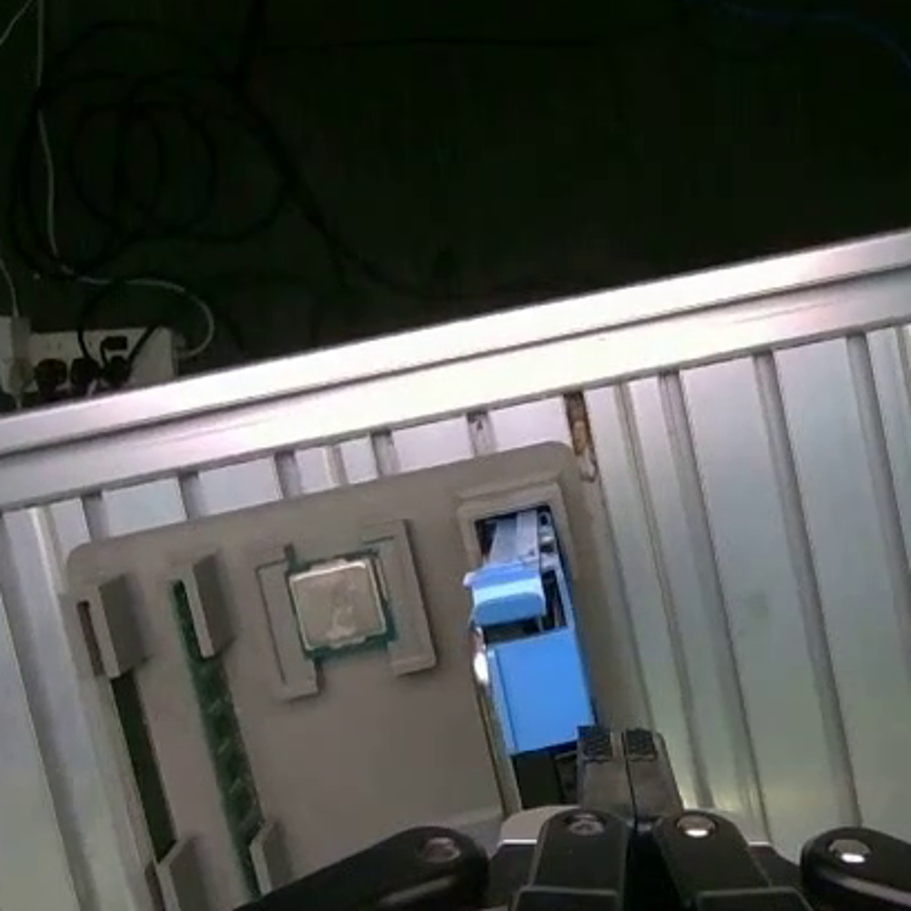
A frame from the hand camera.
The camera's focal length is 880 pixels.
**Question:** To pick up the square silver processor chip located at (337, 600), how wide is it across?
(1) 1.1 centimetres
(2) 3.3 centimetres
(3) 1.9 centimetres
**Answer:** 2

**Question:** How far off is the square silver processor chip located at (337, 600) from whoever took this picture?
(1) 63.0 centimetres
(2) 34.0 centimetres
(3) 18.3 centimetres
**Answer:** 2

